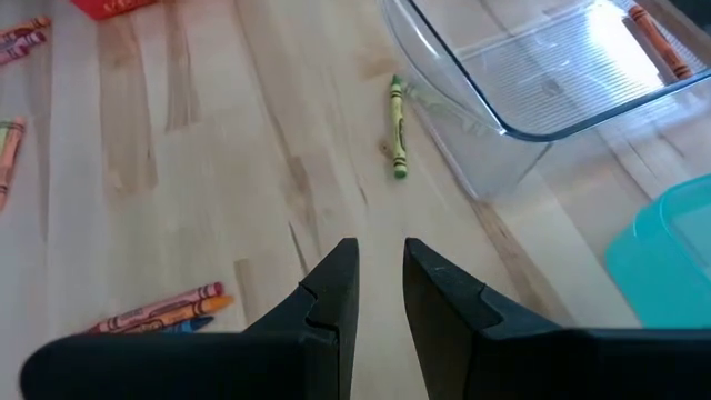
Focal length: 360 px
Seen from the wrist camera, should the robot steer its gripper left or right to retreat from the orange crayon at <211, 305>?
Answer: right
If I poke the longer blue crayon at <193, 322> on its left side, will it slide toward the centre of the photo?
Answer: yes
